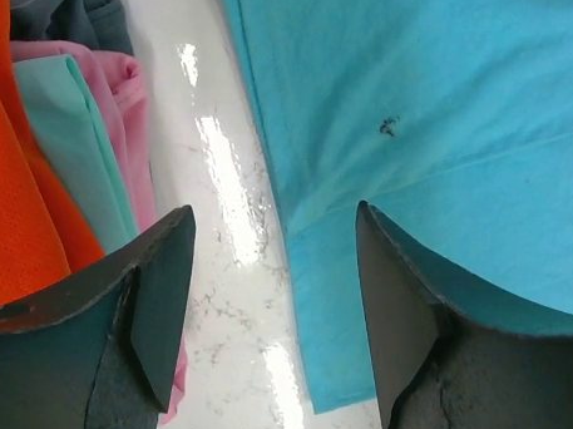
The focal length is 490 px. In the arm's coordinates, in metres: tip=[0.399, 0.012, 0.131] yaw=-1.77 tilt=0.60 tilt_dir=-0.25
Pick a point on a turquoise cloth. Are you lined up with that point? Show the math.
Turquoise cloth: pixel (63, 112)
Going straight down, the gripper lands at: (267, 128)
Error right in the image ≈ -0.075 m
Error up in the image ≈ 0.025 m
Image right, in the arm's axes = (cos(yaw), sin(yaw)) = (cos(-1.77), sin(-1.77)) = (-0.198, -0.980)
Image up, in the arm's axes = (-sin(yaw), cos(yaw)) = (0.980, -0.198)
Move = error right × image right + error up × image up = -0.075 × (-0.198, -0.980) + 0.025 × (0.980, -0.198) = (0.039, 0.069) m
New position = tip + move = (0.399, 0.012) + (0.039, 0.069) = (0.438, 0.081) m
Length of the move = √(0.039² + 0.069²) = 0.079 m
Lined up (within 0.02 m)? 0.079 ≥ 0.02, so no
